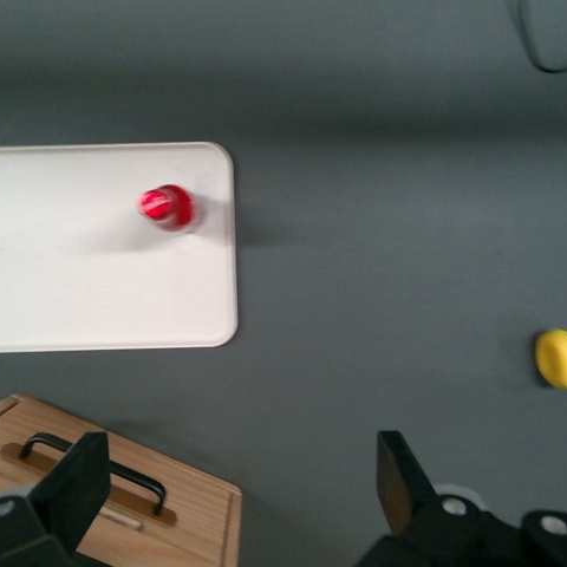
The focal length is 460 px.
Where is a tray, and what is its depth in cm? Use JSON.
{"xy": [62, 272], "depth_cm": 59.9}
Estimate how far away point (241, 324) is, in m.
0.616
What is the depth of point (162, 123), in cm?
58.3
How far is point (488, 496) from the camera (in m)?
0.654
